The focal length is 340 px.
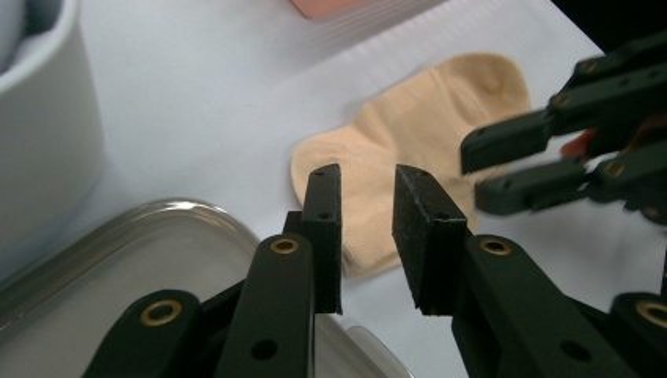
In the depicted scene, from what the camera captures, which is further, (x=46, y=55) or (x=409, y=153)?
(x=409, y=153)

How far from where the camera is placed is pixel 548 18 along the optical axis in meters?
0.37

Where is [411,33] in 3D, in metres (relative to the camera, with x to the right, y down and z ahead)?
(0.059, -0.117, 0.257)

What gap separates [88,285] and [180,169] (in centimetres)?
5.6

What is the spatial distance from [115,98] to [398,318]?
0.540 feet

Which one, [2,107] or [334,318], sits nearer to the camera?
[2,107]

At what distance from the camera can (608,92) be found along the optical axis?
0.492ft

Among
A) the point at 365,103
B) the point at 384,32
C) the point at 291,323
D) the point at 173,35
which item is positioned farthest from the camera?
the point at 384,32

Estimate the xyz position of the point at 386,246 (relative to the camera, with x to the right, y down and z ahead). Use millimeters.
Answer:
(26, 29, 172)

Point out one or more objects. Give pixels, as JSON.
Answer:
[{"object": "sock", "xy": [394, 158]}]

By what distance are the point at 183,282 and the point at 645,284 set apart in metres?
0.32

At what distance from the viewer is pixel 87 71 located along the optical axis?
92 millimetres

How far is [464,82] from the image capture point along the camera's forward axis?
0.24 metres

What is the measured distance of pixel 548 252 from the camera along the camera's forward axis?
225 mm

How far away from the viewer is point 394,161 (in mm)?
195

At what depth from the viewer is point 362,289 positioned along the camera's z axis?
16.3 centimetres

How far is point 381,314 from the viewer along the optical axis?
162 millimetres

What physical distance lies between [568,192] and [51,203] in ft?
0.63
